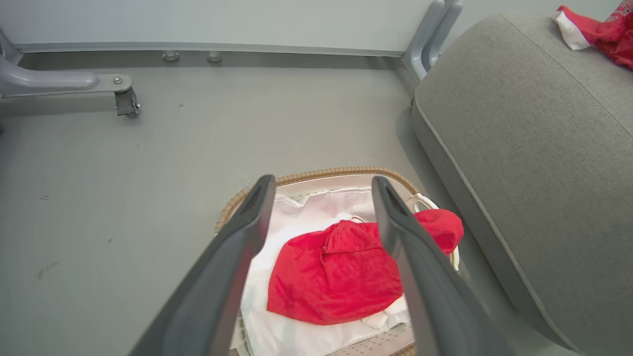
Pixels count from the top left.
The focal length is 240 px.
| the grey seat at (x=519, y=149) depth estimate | 35.5 cm |
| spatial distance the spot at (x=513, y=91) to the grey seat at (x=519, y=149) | 8.8 cm |
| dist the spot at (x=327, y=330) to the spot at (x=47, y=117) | 65.7 cm |
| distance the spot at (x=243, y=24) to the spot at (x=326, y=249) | 51.3 cm |
